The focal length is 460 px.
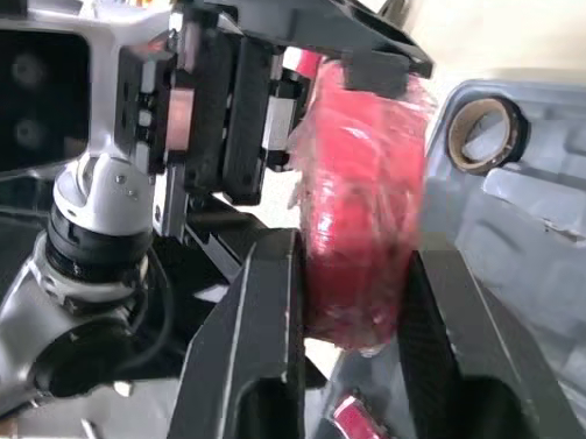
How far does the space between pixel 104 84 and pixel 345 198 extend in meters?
0.116

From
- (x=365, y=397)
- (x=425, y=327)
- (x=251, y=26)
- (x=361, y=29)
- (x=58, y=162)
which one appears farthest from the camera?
(x=365, y=397)

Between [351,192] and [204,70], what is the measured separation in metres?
0.080

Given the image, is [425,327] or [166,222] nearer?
[425,327]

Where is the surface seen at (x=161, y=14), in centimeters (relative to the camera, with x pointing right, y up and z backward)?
(-4.7, 7.3, -16.0)

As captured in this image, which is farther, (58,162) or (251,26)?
(58,162)

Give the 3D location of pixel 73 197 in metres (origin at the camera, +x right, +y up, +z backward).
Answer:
(-0.114, 0.011, -0.237)

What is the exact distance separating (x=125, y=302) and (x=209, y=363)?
0.815 feet

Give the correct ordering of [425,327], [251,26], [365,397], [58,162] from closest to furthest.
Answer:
[425,327] < [251,26] < [58,162] < [365,397]

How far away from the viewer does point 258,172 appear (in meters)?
0.150

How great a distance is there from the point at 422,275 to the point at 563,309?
0.471 feet

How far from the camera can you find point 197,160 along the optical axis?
0.464 ft

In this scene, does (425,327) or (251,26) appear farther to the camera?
(251,26)

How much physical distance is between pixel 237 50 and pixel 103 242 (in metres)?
0.162

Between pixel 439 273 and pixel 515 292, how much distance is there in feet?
0.494

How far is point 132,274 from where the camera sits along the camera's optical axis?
0.918ft

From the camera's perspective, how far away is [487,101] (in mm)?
230

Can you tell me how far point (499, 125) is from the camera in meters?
0.224

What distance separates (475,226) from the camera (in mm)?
225

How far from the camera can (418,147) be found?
7.5 cm

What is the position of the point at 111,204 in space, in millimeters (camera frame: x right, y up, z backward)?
(-96, 8, -240)

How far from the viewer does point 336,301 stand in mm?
76

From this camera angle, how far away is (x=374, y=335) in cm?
7.9
